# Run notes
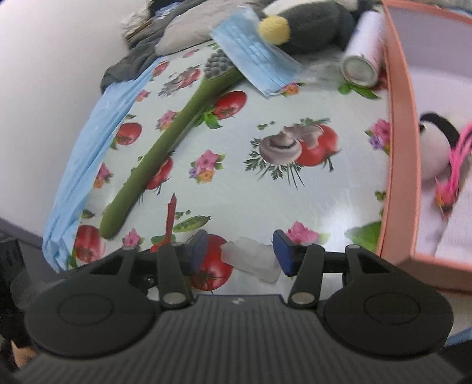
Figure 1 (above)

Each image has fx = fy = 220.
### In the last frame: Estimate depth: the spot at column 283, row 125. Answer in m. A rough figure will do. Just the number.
0.29

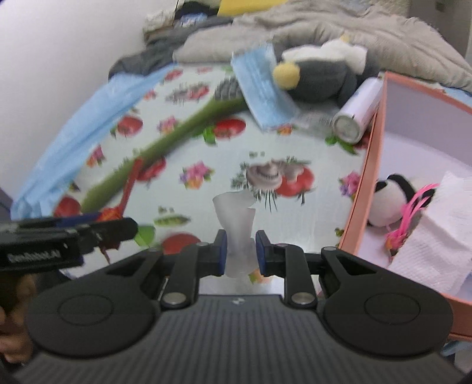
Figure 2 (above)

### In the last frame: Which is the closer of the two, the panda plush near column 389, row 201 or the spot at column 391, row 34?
panda plush near column 389, row 201

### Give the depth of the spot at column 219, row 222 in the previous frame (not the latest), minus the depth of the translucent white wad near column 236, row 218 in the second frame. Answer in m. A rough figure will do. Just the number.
0.11

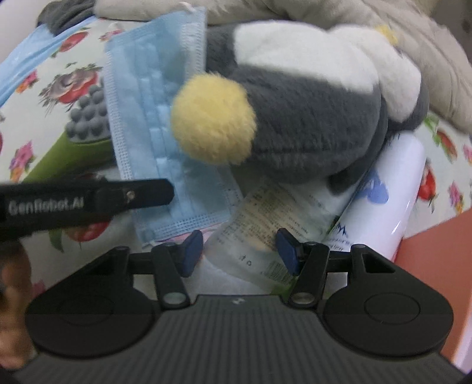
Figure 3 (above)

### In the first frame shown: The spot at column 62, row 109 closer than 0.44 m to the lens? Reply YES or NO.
NO

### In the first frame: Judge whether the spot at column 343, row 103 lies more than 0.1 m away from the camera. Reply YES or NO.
YES

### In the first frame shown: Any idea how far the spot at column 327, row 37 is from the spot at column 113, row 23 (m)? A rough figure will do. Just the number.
1.91

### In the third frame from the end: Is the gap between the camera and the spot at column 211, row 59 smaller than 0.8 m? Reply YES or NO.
YES

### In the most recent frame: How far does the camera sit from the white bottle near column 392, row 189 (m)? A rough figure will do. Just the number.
0.15

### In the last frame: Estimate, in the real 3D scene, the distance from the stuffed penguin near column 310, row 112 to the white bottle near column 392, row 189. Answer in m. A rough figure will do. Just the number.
0.11

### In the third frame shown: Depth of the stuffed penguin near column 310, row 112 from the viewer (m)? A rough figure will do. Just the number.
0.11

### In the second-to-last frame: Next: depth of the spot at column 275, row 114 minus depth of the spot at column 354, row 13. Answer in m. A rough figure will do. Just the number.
-0.26

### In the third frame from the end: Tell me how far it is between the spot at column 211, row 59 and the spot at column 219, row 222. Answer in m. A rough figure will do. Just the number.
0.31

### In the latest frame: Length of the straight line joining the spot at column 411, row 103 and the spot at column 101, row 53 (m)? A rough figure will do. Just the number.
0.44

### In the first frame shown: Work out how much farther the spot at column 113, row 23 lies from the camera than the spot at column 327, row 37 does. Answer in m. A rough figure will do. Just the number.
0.96

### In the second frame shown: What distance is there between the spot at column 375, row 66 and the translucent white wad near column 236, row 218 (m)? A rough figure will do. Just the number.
0.49

